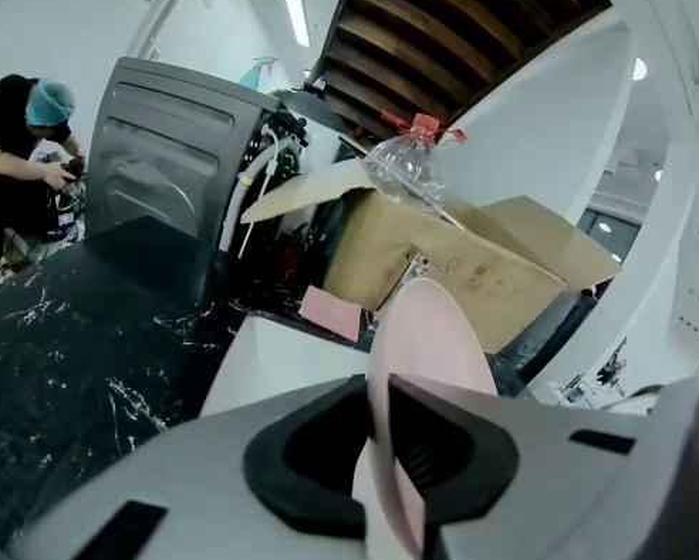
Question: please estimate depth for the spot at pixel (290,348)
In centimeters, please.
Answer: About 29.2 centimeters

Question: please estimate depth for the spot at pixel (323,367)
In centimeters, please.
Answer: About 28.8 centimeters

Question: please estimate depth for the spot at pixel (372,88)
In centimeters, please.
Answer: About 152.2 centimeters

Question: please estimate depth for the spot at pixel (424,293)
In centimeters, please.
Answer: About 17.0 centimeters

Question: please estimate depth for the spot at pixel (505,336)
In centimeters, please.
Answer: About 50.9 centimeters

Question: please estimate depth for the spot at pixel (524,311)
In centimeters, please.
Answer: About 45.0 centimeters

